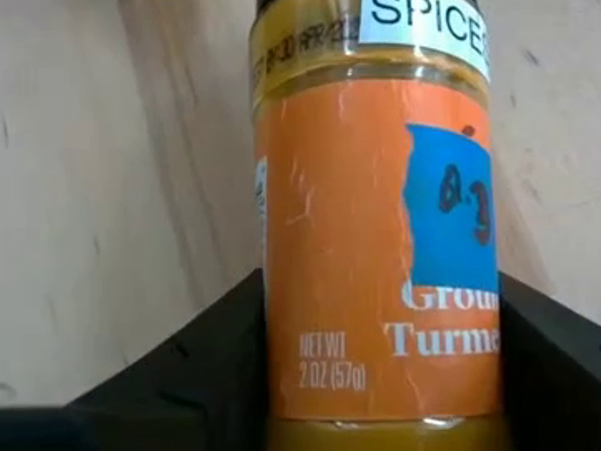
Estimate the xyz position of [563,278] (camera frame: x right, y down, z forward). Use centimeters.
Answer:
(5.6, 1.1, 11.4)

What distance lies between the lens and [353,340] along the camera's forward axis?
0.07m

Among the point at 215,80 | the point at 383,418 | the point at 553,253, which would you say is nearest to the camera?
the point at 383,418

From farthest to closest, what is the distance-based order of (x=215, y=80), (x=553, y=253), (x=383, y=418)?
(x=215, y=80), (x=553, y=253), (x=383, y=418)

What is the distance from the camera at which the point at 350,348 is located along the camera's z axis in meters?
0.07

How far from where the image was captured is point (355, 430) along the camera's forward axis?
0.228ft

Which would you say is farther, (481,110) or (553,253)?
(553,253)

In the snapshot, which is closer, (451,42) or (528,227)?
(451,42)

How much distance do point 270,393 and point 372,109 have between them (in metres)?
0.04

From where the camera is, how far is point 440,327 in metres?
0.07

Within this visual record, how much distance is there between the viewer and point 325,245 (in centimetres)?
7.5

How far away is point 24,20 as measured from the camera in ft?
0.49

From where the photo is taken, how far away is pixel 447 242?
7.5cm

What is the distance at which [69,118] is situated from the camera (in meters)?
0.14

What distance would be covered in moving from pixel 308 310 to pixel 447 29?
0.05 meters

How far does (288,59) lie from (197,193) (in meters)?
0.06

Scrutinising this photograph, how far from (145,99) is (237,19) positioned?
3.1 centimetres

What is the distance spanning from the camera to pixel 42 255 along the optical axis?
13.5cm

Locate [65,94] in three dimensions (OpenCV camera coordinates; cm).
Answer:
(-6.1, -3.4, 14.4)

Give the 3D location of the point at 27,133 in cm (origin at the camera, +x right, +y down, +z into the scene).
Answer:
(-7.0, -2.4, 14.3)

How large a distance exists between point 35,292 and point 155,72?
0.201 feet

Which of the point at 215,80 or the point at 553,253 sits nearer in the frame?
the point at 553,253

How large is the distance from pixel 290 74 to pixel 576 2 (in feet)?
0.28
